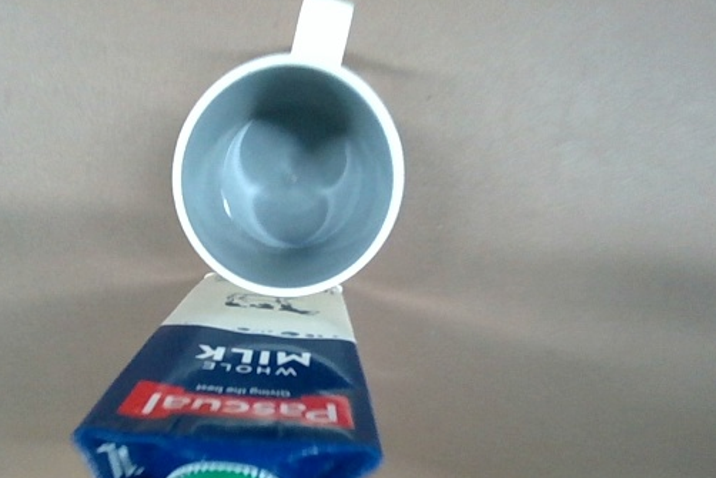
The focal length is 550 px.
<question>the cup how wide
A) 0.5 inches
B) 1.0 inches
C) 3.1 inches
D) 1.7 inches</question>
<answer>C</answer>
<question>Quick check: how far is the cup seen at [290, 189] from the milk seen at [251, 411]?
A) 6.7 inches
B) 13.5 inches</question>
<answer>A</answer>
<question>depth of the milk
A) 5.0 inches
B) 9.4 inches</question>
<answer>A</answer>
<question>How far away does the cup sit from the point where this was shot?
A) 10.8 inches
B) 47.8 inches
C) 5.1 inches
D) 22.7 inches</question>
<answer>A</answer>
